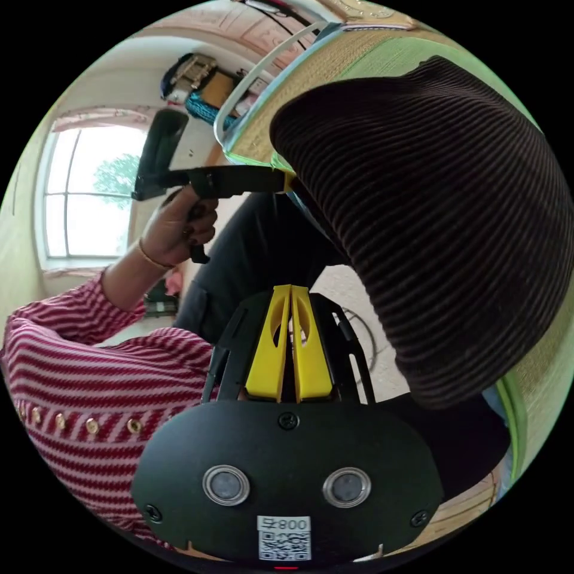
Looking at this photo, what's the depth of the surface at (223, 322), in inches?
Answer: Approx. 13.1in.
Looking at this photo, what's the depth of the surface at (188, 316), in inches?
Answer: Approx. 13.8in.
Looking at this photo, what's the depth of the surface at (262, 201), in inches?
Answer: Approx. 12.8in.
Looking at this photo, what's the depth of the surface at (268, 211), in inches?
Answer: Approx. 12.6in.
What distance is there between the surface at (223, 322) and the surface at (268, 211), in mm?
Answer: Approx. 245mm.
